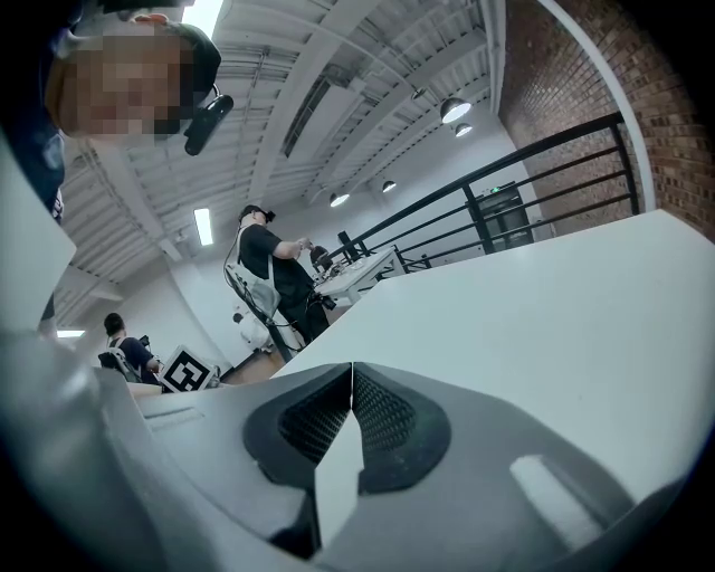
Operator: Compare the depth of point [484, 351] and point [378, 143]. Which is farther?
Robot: point [378, 143]
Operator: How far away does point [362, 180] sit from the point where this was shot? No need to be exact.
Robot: approx. 4.9 metres
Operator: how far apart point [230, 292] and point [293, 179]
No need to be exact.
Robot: approx. 2.9 metres
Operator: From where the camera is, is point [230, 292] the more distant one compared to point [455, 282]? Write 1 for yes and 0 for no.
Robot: 1
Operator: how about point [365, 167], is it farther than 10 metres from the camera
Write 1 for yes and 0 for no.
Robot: 0
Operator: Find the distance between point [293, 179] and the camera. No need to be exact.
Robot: approx. 3.3 metres
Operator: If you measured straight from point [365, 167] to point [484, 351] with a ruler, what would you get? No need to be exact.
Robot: approx. 5.7 metres
